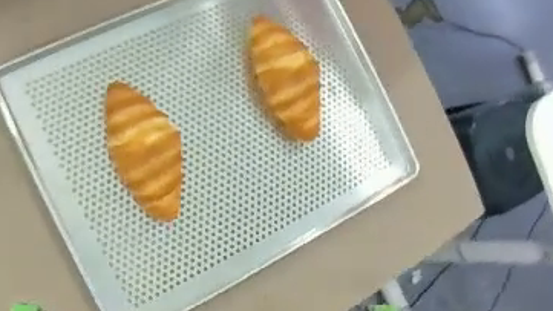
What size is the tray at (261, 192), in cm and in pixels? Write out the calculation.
Real size ≈ 30.8 cm
Edges: (147, 8), (272, 263)
Size in the image = sqrt((272 - 147)^2 + (263 - 8)^2) = 284 px
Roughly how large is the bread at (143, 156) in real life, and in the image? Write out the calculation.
Real size ≈ 11.2 cm
Edges: (143, 97), (143, 210)
Size in the image = 210 - 97 = 113 px
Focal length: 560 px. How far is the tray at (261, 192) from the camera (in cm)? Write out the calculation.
Distance from the camera = focal length * real size / size in the image = 560 * 30.8 / 284 = 60.7 cm
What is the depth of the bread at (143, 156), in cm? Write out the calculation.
Distance from the camera = focal length * real size / size in the image = 560 * 11.2 / 113 = 55.5 cm
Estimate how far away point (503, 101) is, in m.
1.29
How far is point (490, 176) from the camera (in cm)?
124.9
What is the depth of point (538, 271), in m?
1.76
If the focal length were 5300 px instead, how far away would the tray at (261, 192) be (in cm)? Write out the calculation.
Distance from the camera = focal length * real size / size in the image = 5300 * 30.8 / 284 = 574.8 cm
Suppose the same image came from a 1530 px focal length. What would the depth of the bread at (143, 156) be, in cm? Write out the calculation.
Distance from the camera = focal length * real size / size in the image = 1530 * 11.2 / 113 = 151.6 cm
